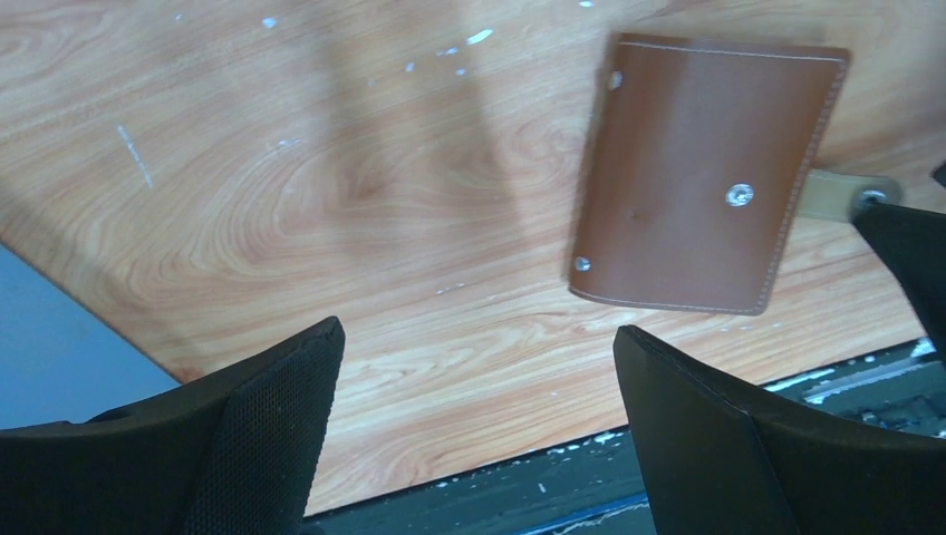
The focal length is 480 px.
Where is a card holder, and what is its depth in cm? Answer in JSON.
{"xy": [714, 122], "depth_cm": 16.9}
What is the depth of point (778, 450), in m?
0.07
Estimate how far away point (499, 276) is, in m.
0.21
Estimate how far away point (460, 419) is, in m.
0.25
